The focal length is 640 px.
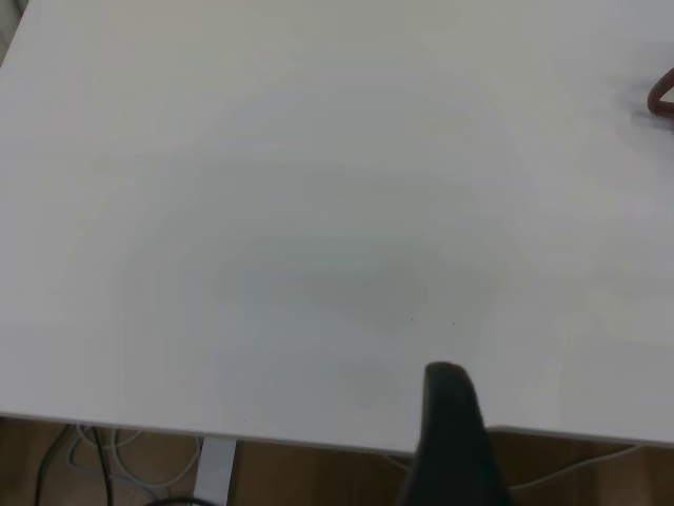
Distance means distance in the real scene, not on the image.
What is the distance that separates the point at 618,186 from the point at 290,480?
3.666 feet

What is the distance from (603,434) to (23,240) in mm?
461

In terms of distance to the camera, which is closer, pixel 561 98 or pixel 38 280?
pixel 38 280

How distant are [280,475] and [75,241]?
1.064 m

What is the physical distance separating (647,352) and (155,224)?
0.392 meters

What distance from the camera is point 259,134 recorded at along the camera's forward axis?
0.562 m

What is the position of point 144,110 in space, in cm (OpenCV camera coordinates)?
(-17.5, -13.2, 57.0)

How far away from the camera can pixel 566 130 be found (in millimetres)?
568

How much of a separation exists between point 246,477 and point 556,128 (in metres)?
1.141

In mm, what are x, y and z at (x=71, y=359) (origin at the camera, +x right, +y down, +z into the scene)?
(-199, 72, 475)

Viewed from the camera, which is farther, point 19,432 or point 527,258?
point 19,432

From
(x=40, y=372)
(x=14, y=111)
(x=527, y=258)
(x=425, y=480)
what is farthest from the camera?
(x=14, y=111)

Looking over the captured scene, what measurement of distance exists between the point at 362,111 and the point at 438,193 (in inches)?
4.13

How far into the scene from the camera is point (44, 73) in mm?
586

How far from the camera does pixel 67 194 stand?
0.533m

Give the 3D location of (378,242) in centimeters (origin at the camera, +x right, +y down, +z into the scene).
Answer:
(2.8, -1.4, 51.8)

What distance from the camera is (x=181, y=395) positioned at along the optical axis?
1.523ft

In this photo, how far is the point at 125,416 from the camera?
458mm

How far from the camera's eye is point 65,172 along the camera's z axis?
1.779ft

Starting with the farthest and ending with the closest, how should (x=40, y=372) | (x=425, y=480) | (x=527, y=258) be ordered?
1. (x=527, y=258)
2. (x=40, y=372)
3. (x=425, y=480)

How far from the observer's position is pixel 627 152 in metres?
0.559

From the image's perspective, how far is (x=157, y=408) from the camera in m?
0.460

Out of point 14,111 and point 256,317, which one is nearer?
point 256,317
